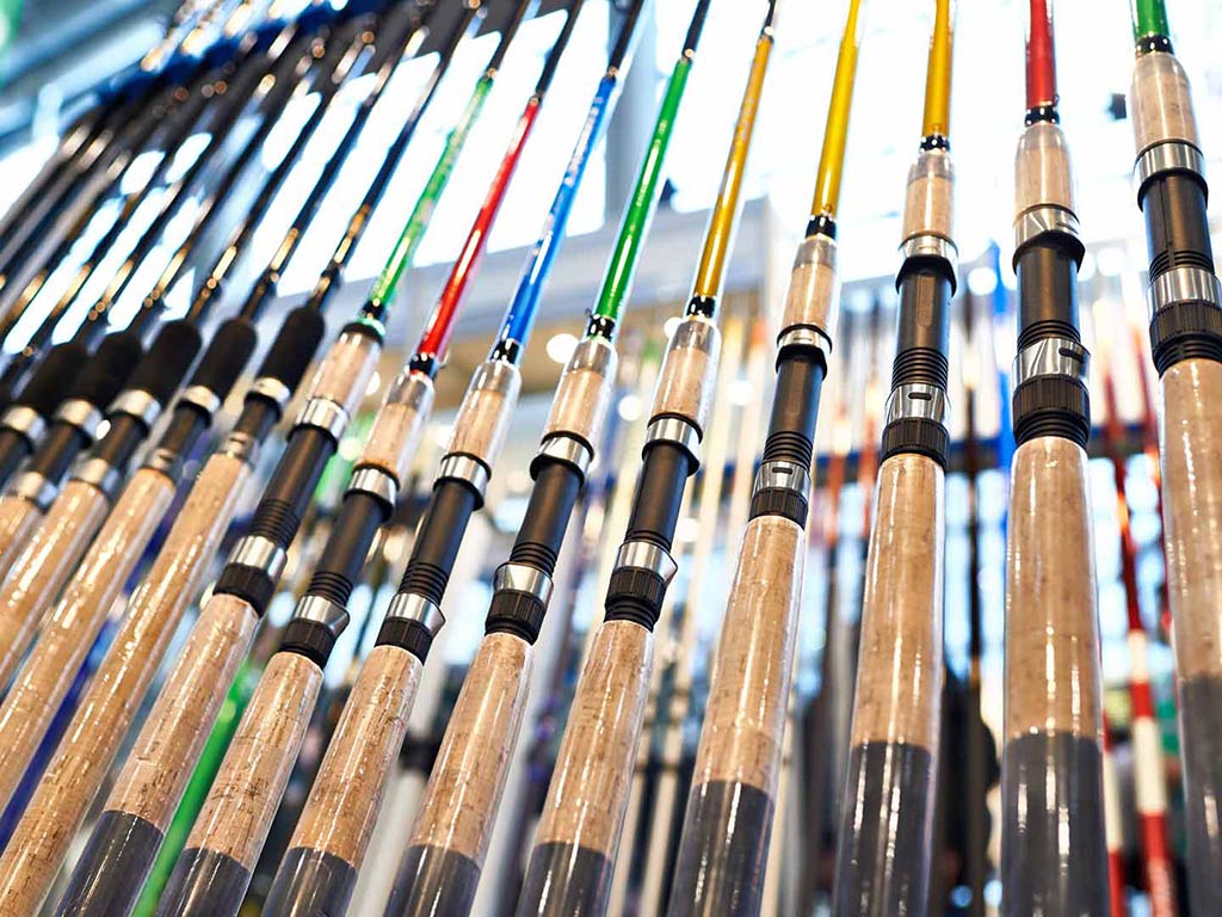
How long is the knurled metal ring located at column 1051, row 359 please? Round it.
Answer: 1 inch.
What depth would a depth sensor at the camera report for the knurled metal ring located at column 1051, row 359? Round it.
Answer: 33 inches.
Quick one: is the cork handle located at column 903, row 608 under 1.6 inches wide?
Answer: Yes.
